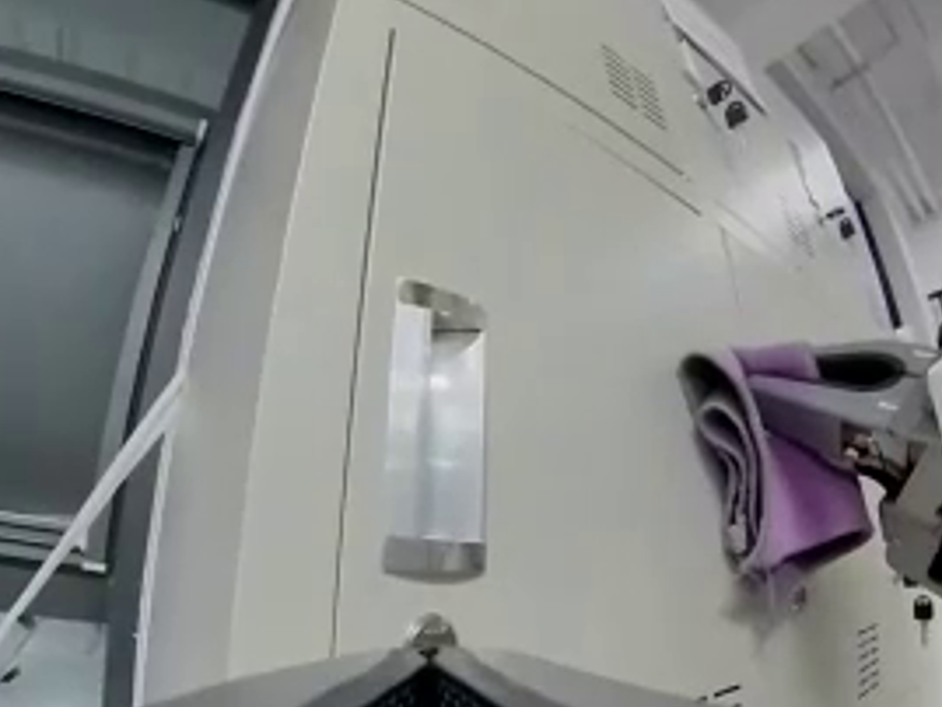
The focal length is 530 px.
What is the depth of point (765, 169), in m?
0.52
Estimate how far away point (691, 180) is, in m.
0.38
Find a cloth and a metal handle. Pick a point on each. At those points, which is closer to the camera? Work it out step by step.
Cloth: at (793, 463), depth ≈ 27.2 cm
Metal handle: at (435, 425), depth ≈ 19.1 cm
Comparison: 19.1 < 27.2
Closer to the camera: metal handle
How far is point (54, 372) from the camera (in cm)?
76.7
